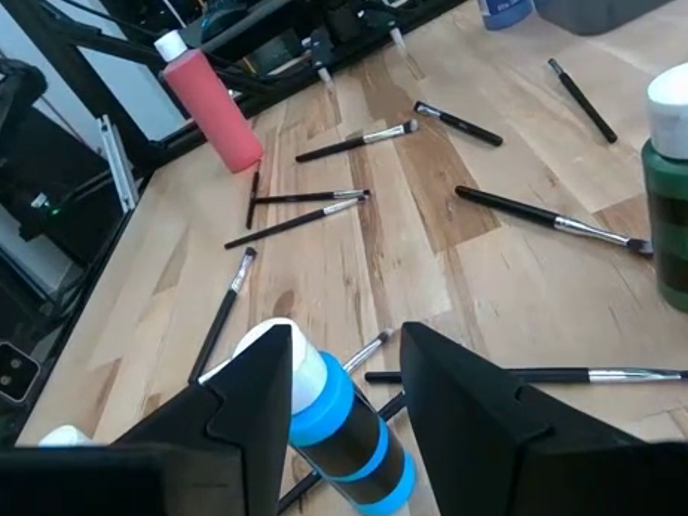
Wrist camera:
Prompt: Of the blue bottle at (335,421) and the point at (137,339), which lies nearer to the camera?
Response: the blue bottle at (335,421)

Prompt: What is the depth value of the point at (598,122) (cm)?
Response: roughly 32.8 centimeters

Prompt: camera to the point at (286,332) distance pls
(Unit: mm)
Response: roughly 97 millimeters

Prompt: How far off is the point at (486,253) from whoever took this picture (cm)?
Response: roughly 29.3 centimeters

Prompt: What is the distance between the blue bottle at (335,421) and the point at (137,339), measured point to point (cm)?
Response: roughly 29.2 centimeters

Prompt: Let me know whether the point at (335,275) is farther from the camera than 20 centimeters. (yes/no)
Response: yes

